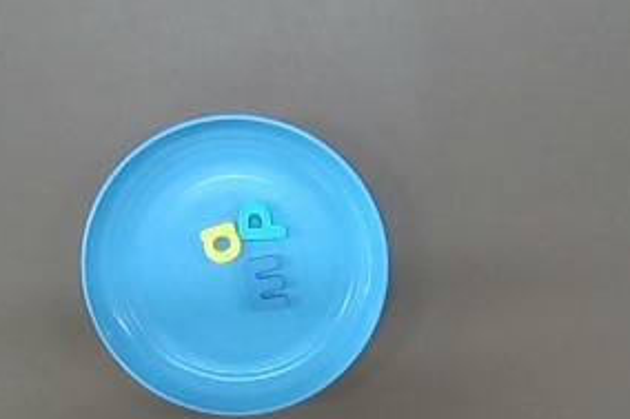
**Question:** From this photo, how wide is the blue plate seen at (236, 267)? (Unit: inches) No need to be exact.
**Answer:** 8 inches or so.

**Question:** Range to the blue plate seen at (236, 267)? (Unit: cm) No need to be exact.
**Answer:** 57 centimetres or so.

